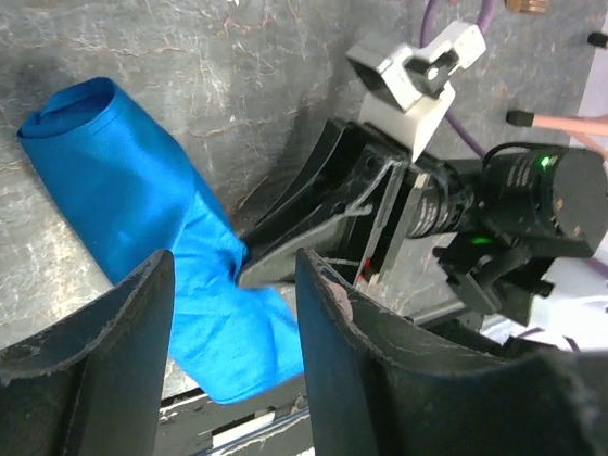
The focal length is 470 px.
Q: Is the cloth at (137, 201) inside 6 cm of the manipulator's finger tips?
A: no
